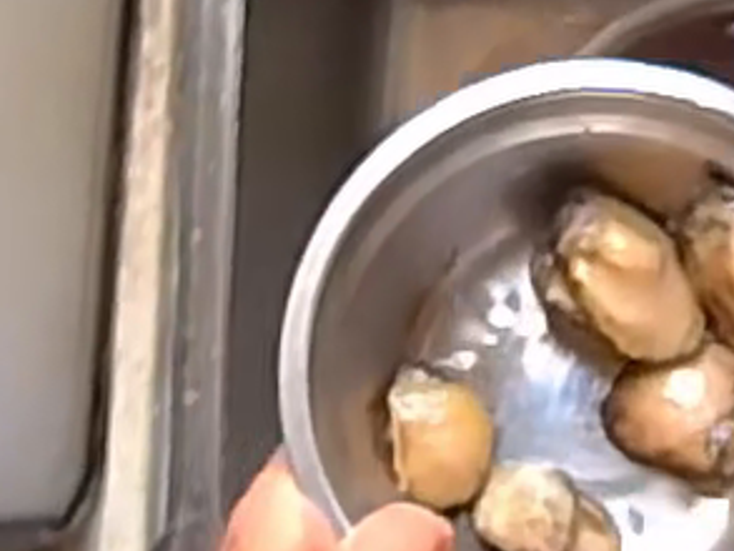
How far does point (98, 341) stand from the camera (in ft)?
1.897

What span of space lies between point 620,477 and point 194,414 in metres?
0.186

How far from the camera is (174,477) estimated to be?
597 mm

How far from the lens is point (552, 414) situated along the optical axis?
489mm

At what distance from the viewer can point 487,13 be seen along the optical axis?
0.784m

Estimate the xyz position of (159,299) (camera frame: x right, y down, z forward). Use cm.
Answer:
(-7.8, 0.9, 59.7)

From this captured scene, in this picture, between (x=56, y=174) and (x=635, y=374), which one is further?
(x=56, y=174)

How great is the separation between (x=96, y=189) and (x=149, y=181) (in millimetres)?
30

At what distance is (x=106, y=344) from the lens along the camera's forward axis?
22.90 inches

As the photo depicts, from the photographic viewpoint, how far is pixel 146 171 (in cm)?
59.6

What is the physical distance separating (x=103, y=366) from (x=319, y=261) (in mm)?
152

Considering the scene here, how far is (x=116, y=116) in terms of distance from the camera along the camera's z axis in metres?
0.583

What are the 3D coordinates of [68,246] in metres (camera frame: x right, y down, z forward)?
(-0.103, -0.010, 0.555)

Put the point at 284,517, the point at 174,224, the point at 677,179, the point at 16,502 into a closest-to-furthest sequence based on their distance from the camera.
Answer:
1. the point at 284,517
2. the point at 677,179
3. the point at 16,502
4. the point at 174,224

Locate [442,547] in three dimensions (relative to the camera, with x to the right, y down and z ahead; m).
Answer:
(0.021, 0.075, 0.436)

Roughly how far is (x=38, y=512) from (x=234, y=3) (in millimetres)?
213

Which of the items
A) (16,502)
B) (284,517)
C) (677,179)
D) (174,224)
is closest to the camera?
(284,517)

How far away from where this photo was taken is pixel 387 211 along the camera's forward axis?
18.15 inches

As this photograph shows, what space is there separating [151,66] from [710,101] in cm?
23.5

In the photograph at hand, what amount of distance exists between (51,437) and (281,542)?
15.2 centimetres

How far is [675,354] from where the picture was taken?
478 millimetres

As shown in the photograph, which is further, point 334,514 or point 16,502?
point 16,502

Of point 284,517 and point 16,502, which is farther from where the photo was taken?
point 16,502
